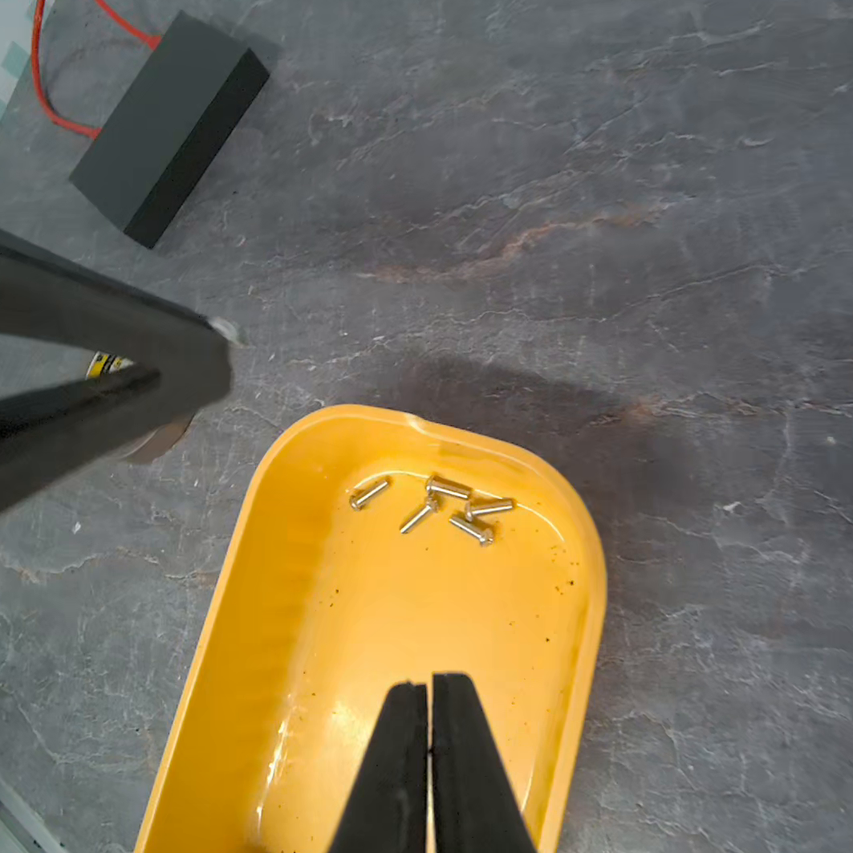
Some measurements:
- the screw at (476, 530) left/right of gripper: Right
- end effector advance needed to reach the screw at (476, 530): 15.5 cm
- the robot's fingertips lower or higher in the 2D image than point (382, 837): Higher
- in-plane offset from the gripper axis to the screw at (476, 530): Right 2.1 cm; down 7.8 cm
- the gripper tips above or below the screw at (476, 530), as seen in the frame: Below
